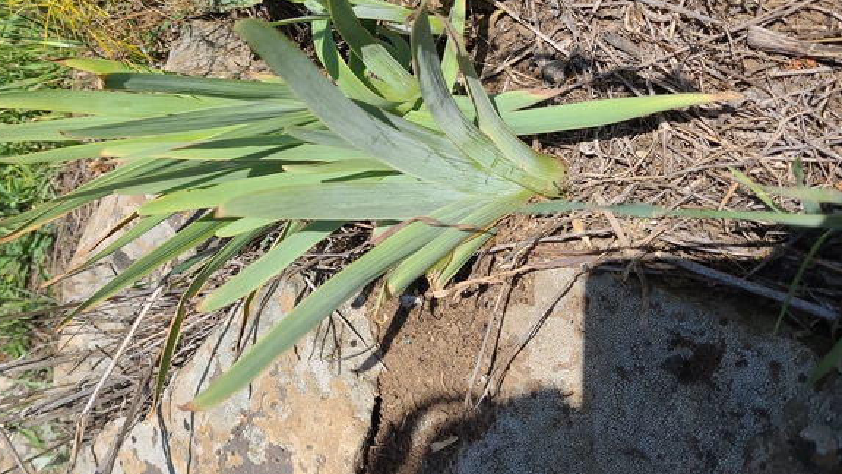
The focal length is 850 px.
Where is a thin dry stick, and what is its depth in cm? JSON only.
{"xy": [113, 367], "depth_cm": 67.4}
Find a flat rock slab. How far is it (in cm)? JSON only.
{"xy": [212, 51], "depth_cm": 78.1}
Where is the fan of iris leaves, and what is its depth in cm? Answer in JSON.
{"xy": [307, 157], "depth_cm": 52.3}
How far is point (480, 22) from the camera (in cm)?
63.6
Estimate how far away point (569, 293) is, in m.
0.58
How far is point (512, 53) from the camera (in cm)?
61.6
